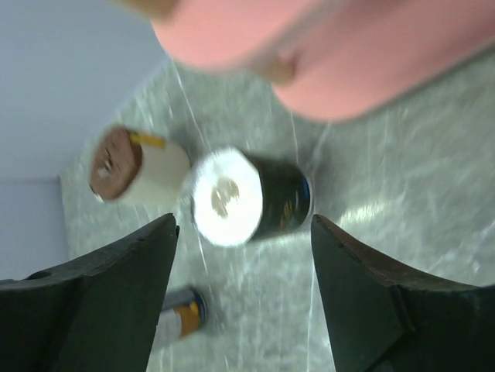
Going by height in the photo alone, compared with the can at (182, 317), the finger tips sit higher.
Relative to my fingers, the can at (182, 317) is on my left.
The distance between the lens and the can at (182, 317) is 424 mm.
